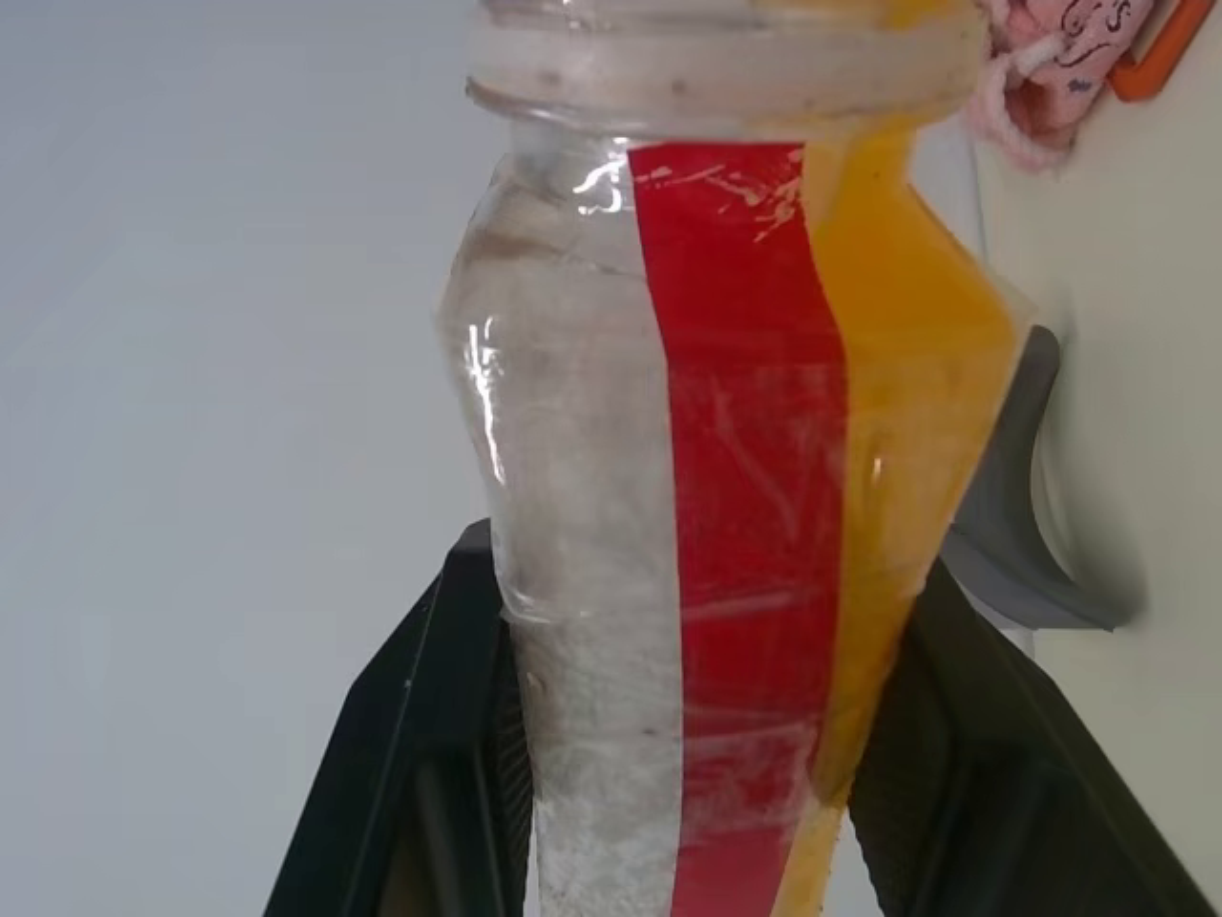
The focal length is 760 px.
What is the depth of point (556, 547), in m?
0.062
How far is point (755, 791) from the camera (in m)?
0.070
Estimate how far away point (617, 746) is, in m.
0.069
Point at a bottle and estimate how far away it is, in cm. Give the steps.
Position in the image: (711, 549)
Opposite edges: (480, 458), (976, 458)
Apparent span = 976 − 480 = 496 px
True span ≈ 4.0 cm
Depth = focal length × true span / apparent span = 760 × 4.0 / 496 = 6.1 cm
